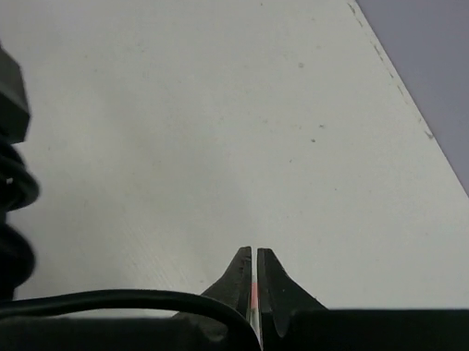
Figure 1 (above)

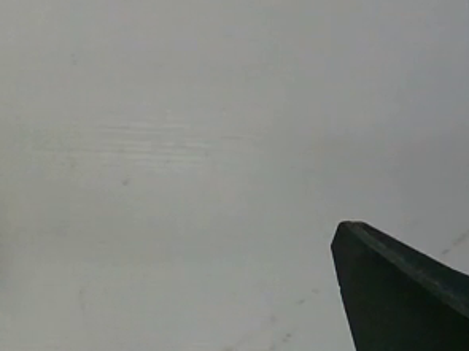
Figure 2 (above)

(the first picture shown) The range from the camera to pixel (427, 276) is 49.2 cm.
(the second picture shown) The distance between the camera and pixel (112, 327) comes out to 41.7 cm.
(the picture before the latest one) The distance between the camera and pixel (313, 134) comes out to 48.2 cm.
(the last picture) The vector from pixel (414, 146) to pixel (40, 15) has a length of 29.0 cm.
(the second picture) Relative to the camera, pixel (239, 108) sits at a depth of 45.6 cm.
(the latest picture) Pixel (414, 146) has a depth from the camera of 47.7 cm.
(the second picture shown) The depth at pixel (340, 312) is 44.8 cm.
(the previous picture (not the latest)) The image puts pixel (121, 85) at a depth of 41.2 cm.
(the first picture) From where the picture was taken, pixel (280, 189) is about 44.6 cm away.
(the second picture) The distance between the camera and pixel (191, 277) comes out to 43.2 cm.
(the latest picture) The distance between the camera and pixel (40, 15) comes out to 43.7 cm.
